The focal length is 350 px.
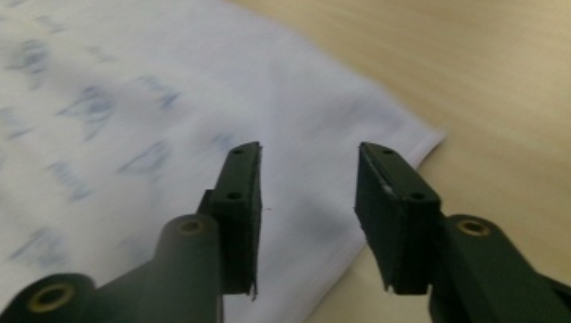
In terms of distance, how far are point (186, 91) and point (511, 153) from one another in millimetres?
173

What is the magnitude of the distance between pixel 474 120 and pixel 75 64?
236mm

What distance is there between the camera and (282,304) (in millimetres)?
143

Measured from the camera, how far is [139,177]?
0.173 m

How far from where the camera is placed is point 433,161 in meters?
0.172

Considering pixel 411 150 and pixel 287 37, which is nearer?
pixel 411 150

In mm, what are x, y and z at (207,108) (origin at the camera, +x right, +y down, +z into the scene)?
(-43, -29, 191)

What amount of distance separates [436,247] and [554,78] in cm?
17.5

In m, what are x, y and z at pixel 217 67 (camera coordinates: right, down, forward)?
(-0.042, -0.058, 0.210)

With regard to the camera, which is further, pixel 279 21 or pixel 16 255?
pixel 279 21

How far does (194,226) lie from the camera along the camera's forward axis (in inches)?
2.85

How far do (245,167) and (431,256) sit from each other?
0.048m

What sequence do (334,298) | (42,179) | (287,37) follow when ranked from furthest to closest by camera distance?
1. (287,37)
2. (42,179)
3. (334,298)

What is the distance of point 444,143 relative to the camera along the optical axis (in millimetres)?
175

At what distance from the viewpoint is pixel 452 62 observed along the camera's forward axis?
199 mm

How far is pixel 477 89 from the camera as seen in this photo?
0.189m

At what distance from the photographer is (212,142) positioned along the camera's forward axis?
7.15 inches

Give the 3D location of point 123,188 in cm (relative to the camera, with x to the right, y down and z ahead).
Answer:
(-8.1, 1.3, 17.1)

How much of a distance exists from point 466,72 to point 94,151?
21.0 centimetres

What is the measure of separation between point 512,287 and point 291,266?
104 mm

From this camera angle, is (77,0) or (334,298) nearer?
(334,298)

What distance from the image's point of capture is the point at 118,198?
6.63 inches

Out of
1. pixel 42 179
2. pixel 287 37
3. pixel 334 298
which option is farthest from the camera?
pixel 287 37
